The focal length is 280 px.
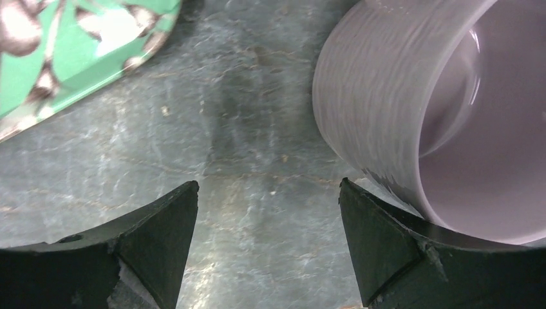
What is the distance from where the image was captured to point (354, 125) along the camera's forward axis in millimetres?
112

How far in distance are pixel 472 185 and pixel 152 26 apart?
0.592 feet

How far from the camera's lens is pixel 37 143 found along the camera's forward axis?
0.481 feet

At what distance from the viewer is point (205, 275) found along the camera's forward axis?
0.629 feet

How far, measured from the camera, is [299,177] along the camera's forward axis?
0.570ft

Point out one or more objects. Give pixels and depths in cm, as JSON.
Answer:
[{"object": "mug", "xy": [376, 96], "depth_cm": 9.7}, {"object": "table", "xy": [257, 129], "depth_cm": 15.9}]

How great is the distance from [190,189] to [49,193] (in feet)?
0.299

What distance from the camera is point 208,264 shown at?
0.620 ft

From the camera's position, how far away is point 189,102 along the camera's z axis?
149 millimetres

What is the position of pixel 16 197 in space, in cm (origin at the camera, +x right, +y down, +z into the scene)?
(-14.4, 2.4, 15.6)

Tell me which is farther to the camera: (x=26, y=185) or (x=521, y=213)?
(x=26, y=185)

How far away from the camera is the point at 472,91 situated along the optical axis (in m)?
0.165

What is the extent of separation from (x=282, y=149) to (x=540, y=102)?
0.438 ft

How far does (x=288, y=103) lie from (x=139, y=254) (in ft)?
0.347

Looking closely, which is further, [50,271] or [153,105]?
[153,105]

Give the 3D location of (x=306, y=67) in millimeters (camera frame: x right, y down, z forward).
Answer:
(19, -48, 150)

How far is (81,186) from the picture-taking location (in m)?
0.158

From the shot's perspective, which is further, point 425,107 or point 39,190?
point 39,190
